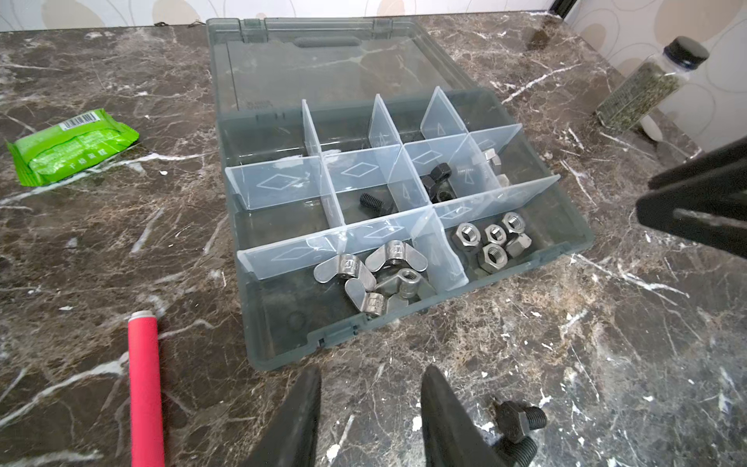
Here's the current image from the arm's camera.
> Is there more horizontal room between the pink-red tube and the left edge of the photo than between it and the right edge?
No
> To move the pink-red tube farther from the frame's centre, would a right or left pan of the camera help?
Right
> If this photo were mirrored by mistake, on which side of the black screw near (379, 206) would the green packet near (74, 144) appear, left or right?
Right
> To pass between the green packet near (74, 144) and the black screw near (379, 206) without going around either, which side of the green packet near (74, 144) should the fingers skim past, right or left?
Right
